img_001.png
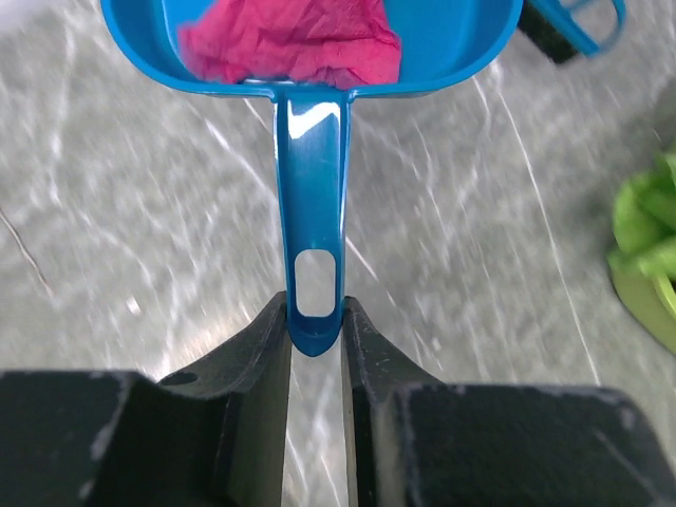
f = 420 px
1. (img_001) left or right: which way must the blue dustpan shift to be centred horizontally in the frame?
left
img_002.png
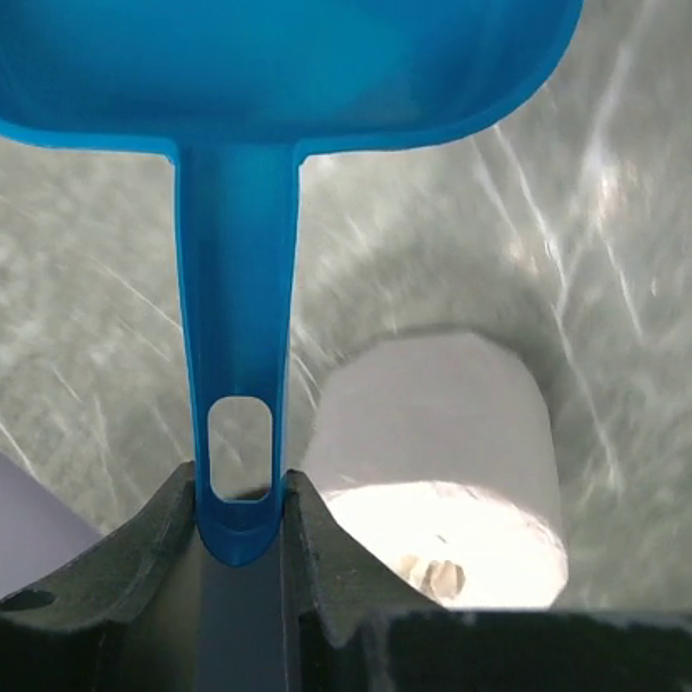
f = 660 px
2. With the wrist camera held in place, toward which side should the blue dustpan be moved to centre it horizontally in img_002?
right
